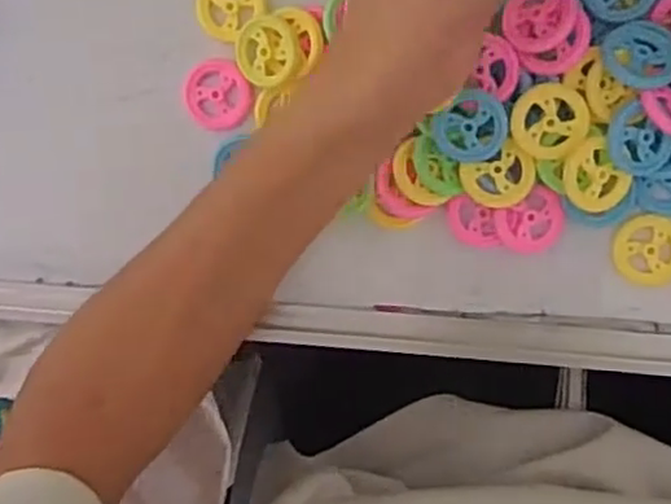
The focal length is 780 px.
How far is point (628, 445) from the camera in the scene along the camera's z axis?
0.412m

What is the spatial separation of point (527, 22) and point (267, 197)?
0.125m

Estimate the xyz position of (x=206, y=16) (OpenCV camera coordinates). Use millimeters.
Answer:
(-55, -101, 332)

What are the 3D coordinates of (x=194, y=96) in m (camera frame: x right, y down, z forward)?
(-0.061, -0.068, 0.340)

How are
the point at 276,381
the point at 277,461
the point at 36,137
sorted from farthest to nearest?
the point at 276,381 > the point at 277,461 > the point at 36,137

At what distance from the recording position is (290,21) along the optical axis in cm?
31.9

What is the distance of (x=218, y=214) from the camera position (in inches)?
10.67

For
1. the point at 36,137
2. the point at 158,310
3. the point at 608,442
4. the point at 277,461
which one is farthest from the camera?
the point at 277,461

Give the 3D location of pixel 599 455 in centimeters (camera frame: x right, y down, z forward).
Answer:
(14.2, 10.9, 41.4)

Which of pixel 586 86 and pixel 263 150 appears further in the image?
pixel 586 86

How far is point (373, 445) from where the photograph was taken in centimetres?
45.1

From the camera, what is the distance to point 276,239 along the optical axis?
282 mm

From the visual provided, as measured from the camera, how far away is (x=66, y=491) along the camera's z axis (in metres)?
0.320

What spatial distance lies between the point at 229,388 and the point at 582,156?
36.5cm

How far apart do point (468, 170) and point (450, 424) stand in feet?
0.581

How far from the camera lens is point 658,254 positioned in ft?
1.034

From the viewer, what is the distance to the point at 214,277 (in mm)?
281

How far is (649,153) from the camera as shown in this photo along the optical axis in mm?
292

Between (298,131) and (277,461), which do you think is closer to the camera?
(298,131)

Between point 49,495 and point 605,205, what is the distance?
0.801 ft

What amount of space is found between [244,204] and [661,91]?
0.160 meters

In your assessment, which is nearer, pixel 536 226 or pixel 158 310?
pixel 158 310

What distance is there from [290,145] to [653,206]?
0.158m
